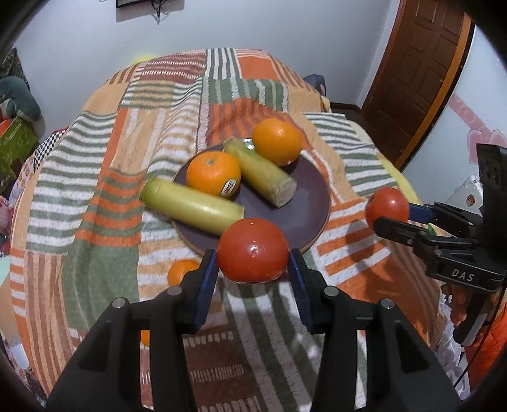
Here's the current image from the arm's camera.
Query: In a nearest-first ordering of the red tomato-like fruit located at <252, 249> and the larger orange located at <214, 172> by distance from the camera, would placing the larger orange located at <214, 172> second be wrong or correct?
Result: correct
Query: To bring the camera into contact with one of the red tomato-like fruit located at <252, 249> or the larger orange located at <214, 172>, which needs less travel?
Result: the red tomato-like fruit
